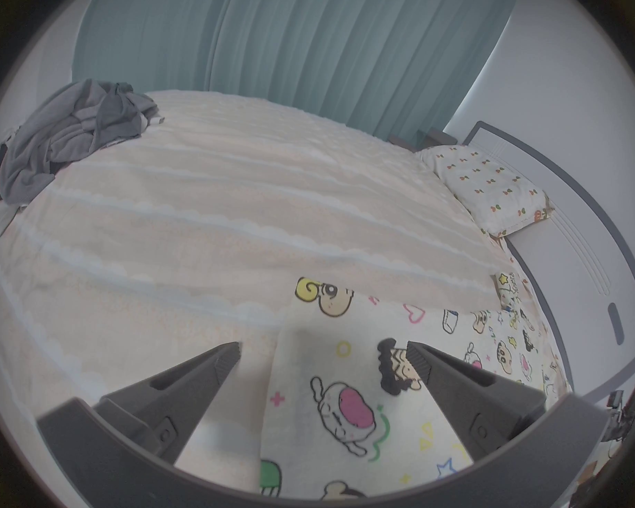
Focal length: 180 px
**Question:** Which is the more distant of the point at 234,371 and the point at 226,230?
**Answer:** the point at 226,230

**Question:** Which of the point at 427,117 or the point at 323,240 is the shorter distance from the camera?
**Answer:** the point at 323,240

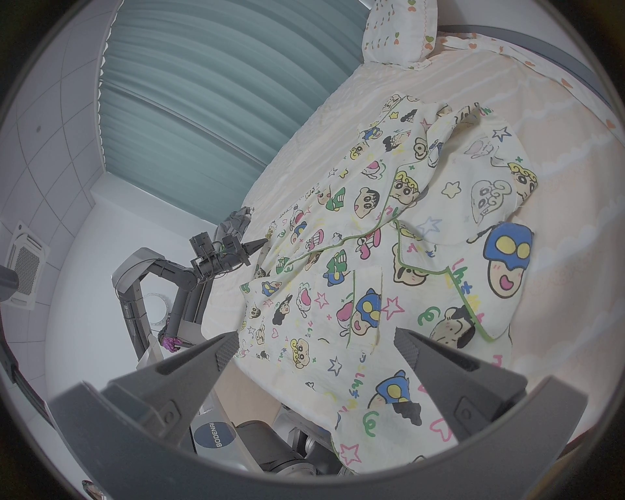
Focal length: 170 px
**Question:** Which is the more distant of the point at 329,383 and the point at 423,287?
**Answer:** the point at 329,383

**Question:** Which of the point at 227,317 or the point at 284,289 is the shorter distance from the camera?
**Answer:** the point at 284,289

